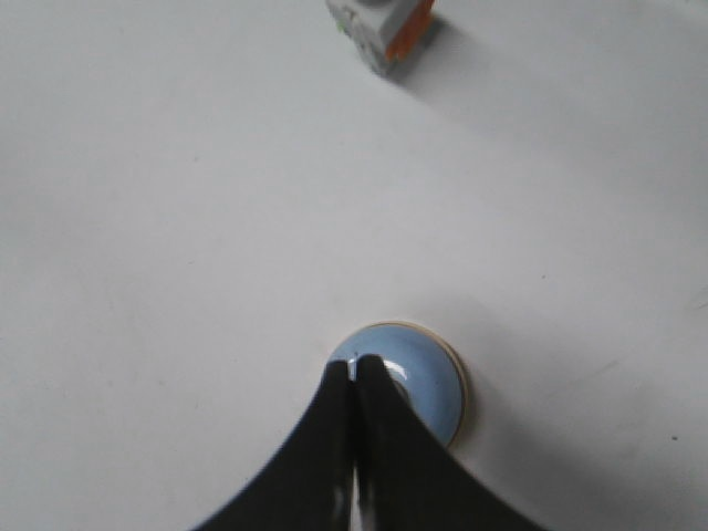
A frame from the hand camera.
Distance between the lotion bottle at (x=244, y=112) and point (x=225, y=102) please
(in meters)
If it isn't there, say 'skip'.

skip

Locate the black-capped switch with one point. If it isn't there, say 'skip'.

skip

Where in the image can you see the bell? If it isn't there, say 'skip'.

(x=426, y=382)

